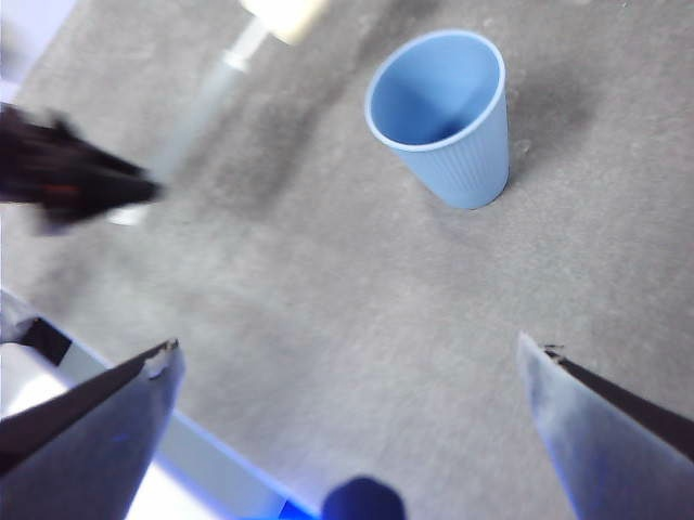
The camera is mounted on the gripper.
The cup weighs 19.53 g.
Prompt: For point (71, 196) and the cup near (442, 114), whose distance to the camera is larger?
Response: cup near (442, 114)

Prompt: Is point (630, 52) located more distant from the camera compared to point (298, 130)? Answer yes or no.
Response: no

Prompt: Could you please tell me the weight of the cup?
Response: The cup weighs 19.53 g.

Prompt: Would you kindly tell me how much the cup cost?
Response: I'm sorry, but I can't tell the cup's price from the photo.

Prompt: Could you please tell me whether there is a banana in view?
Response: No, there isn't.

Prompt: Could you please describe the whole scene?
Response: A blue ribbed cup stands open on a mottled grey surface. At the left, a blurry black object appears next to a tool with a translucent handle and a cream-coloured end. Parts of a gripper show at the lower left and right edges.

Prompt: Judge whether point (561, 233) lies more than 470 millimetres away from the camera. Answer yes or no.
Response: no

